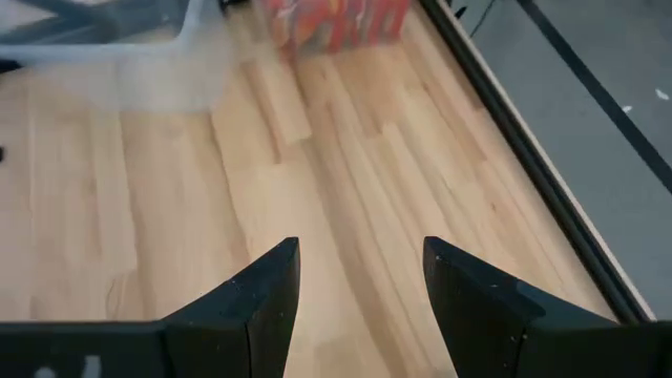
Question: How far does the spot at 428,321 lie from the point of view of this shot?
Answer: Approximately 16 in.

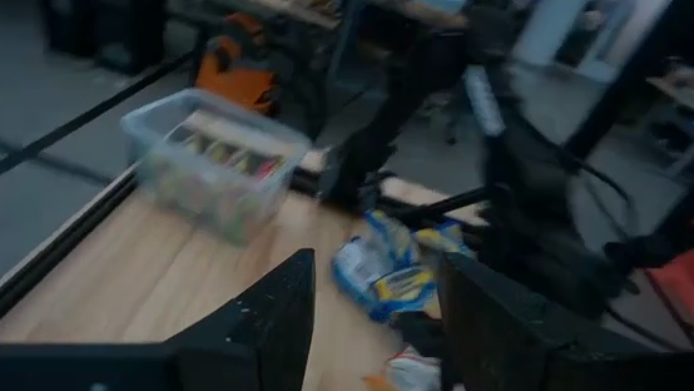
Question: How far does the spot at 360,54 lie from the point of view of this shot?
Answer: Approximately 137 in.

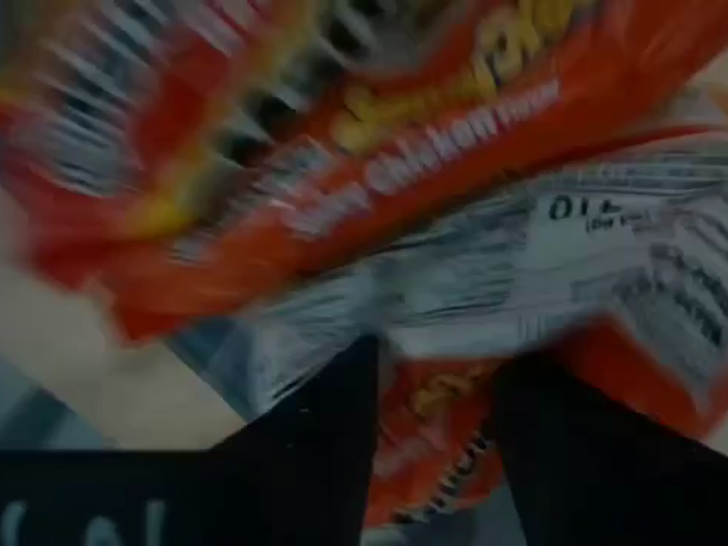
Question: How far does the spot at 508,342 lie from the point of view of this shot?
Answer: Approximately 4 in.

